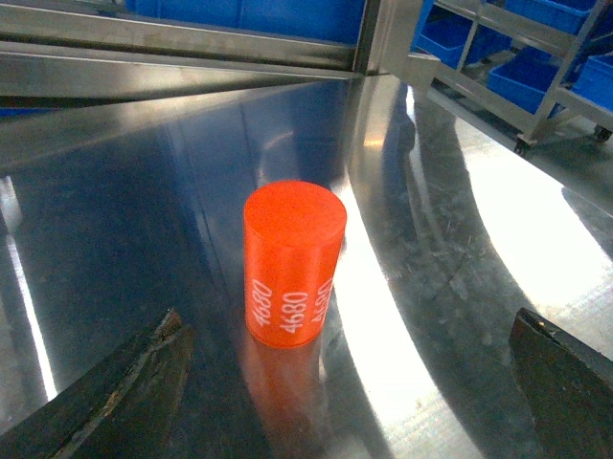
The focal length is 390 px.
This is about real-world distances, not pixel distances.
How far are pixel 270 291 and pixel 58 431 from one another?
12.8 cm

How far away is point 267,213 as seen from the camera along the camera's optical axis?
0.178 metres

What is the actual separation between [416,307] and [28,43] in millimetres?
441

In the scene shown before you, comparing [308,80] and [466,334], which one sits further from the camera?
[308,80]

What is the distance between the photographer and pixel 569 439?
0.259 feet

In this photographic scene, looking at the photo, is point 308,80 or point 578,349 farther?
point 308,80

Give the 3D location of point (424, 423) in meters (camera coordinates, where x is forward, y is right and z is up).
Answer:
(0.196, 0.057, -0.097)

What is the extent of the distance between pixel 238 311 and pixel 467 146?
0.350m

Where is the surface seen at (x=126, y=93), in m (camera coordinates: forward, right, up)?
(0.413, -0.205, 0.156)

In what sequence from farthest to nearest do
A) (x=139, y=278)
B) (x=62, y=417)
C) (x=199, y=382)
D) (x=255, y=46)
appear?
(x=255, y=46) > (x=139, y=278) > (x=199, y=382) > (x=62, y=417)

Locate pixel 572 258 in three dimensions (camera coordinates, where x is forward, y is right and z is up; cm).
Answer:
(31.3, 21.3, -1.9)

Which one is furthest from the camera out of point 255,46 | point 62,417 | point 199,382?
point 255,46

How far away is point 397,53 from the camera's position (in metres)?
0.540

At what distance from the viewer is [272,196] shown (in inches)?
7.27

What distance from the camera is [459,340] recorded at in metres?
0.239

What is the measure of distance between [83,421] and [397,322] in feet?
0.664

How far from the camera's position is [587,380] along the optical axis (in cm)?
7.4

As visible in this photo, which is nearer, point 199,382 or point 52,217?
point 199,382

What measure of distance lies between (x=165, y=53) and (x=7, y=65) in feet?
0.496

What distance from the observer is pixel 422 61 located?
634mm

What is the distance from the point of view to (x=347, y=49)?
1.786 ft

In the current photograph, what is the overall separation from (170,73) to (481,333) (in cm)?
40.8

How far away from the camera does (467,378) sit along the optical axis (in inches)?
8.64
